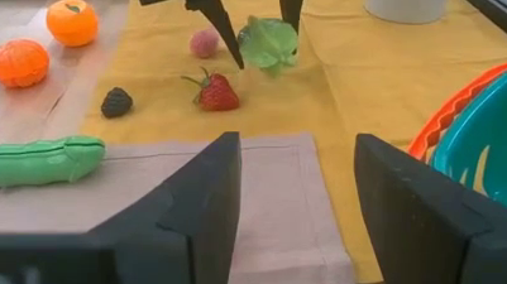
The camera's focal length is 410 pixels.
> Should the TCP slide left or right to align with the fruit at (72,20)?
left
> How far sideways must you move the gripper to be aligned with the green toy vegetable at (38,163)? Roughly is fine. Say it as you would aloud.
one hundred sixty-one millimetres left
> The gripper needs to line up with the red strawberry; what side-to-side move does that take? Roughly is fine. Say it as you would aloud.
forty-four millimetres left
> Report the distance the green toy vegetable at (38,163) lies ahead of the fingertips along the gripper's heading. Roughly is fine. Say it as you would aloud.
one hundred fifty-two millimetres
